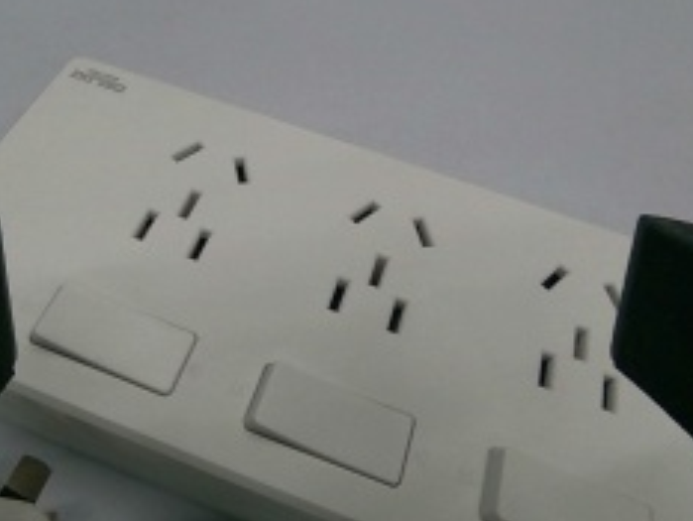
Operator: Which of point x=111, y=409 and point x=227, y=203 is at the greater distance from the camera? Return JSON.
Robot: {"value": "point x=227, y=203"}
Operator: what depth is point x=331, y=266 at
[metres] Roughly is fine. Return JSON.
Robot: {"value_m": 0.14}
Operator: the camera and point x=373, y=373 less than 0.1 m apart? Return JSON.
Robot: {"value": false}
Operator: In the actual world, point x=49, y=132 is how far from point x=373, y=373 in metres? Roughly is fine. Return JSON.
Robot: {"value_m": 0.09}
Operator: Point x=364, y=90 — depth in metres? Roughly is fine. Return JSON.
Robot: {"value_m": 0.21}
Operator: quick q: point x=468, y=22 under 0.53 m from the cam? Return JSON.
Robot: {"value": true}
Operator: How far from the camera would you say point x=49, y=132 is in metres? Roughly is fine. Return JSON.
Robot: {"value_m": 0.15}
